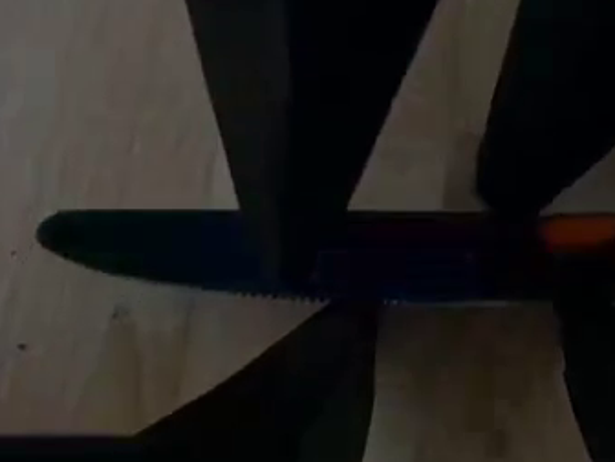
1. How far is pixel column 160, row 32 away from pixel column 447, row 79, in m? Just the number.
0.049
2. Between pixel column 64, row 266 and pixel column 460, row 352, what's the distance, in m? Just the number.
0.066
3. Depth estimate for pixel column 460, row 352, please. Give it in m. Just the number.
0.091
